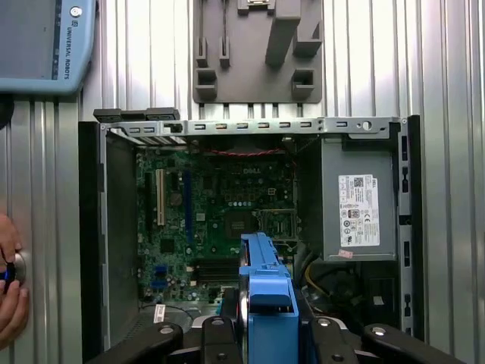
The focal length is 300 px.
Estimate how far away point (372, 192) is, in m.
0.325
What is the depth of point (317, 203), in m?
0.347
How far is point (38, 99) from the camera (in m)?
0.486
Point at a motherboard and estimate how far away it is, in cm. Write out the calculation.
Pixel: (201, 200)
Endpoints: (138, 225), (298, 225)
Apparent size = 298 - 138 = 160 px
True size ≈ 24.5 cm
Depth = focal length × true size / apparent size = 300 × 24.5 / 160 = 45.9 cm
